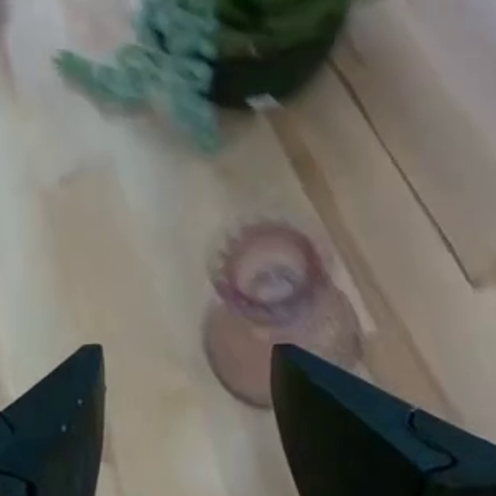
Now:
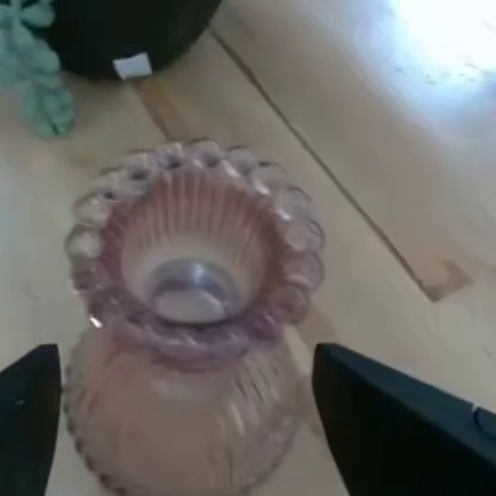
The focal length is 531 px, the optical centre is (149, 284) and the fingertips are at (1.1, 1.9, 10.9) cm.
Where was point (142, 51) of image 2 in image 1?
[270, 94]
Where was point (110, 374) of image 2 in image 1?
[230, 325]
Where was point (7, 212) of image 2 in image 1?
[172, 209]
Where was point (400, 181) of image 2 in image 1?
[468, 191]
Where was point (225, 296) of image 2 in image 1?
[291, 289]
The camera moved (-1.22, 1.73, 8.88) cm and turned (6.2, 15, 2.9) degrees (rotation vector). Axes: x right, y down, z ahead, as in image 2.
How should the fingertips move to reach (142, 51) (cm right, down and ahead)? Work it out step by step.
Match in image 1: (270, 94)
Lens distortion: small
With the camera's turn undone = (270, 94) rotated by (-6.2, -15, -2.9) degrees = (120, 158)
Shift in y = 158 - 51 = 107 px
Pixels from centre = 158 - 284 = -126 px
Depth = (focal length × move down - pixels from centre × move ahead) / shift = (531 × 1.73 - (-126) × 8.88) / 107 = (918.63 - (-1118.88)) / 107 = 2037.51 / 107 = 19.0 cm
Right of the camera = (x - centre x) × depth / focal length = (142 - 149) × 19.0 / 531 = -0.3 cm
Down from the camera = (y - centre y) × depth / focal length = (51 - 284) × 19.0 / 531 = -8.3 cm
From the fingertips = (right, down, depth) - fingertips = (-0.3, -8.3, 19.0) - (1.1, 1.9, 10.9) = (-1.4, -10.2, 8.1) cm
If I closed now, would that point be between the fingertips? no
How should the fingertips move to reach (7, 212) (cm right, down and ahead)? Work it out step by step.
Match in image 1: (172, 209)
Lens distortion: small
With the camera's turn undone = (172, 209) rotated by (-6.2, -15, -2.9) degrees = (29, 269)
Shift in y = 269 - 212 = 57 px
Pixels from centre = 269 - 284 = -15 px
Depth = (focal length × move down - pixels from centre × move ahead) / shift = (531 × 1.73 - (-15) × 8.88) / 57 = (918.63 - (-133.2)) / 57 = 1051.83 / 57 = 18.5 cm
Right of the camera = (x - centre x) × depth / focal length = (7 - 149) × 18.5 / 531 = -4.9 cm
Down from the camera = (y - centre y) × depth / focal length = (212 - 284) × 18.5 / 531 = -2.5 cm
From the fingertips = (right, down, depth) - fingertips = (-4.9, -2.5, 18.5) - (1.1, 1.9, 10.9) = (-6.0, -4.4, 7.6) cm
If I closed now, would that point be between the fingertips? no
